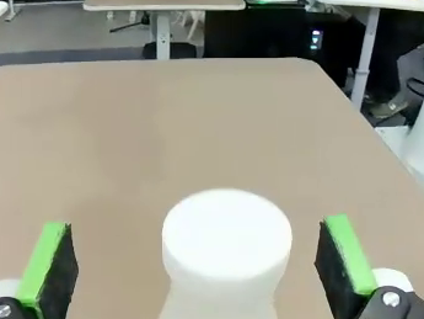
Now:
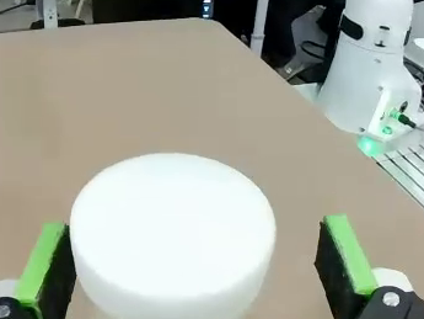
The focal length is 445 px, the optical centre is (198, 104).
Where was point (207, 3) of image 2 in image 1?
[315, 34]
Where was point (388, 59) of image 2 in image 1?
out of view
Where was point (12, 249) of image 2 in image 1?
[110, 249]
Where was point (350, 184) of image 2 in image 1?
[409, 226]
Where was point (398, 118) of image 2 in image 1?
out of view
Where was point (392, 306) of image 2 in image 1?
on the gripper
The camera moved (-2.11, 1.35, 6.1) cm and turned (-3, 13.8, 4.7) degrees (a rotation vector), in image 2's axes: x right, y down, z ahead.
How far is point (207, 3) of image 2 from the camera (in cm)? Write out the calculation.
In image 1: (315, 34)
Lens distortion: small
With the camera's turn undone = (315, 34) rotated by (3, -13.8, -4.7) degrees = (199, 8)
Parallax in x = 199 − 207 = -8 px, too small to triangulate
Estimated depth ≈ 257.6 cm
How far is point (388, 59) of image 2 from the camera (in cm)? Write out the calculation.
In image 1: out of view, so can't triangulate
Estimated depth ≈ 64.0 cm
